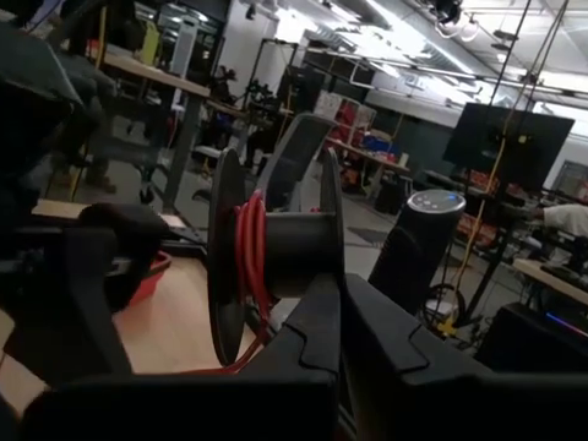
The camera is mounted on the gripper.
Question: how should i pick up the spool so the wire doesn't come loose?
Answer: hold the loose end while lifting

Question: Check whether the point at (267, 246) lies at a greater depth than point (468, 151). (yes/no)
Answer: no

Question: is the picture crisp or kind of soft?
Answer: it's kind of soft and grainy, especially in the background.

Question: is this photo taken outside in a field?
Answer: no, it's indoors

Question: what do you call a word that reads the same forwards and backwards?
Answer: it's called a palindrome, like 'level'.

